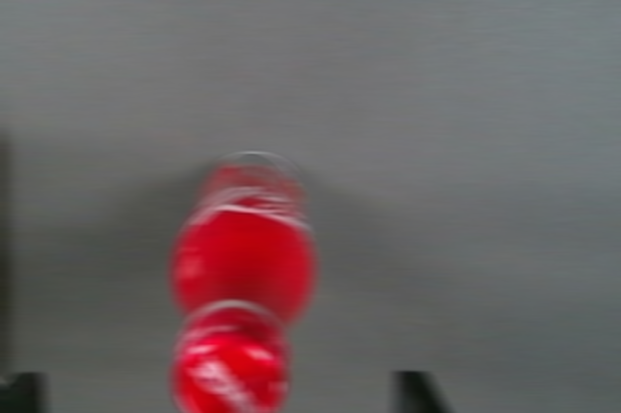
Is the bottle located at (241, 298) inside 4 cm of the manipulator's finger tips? yep
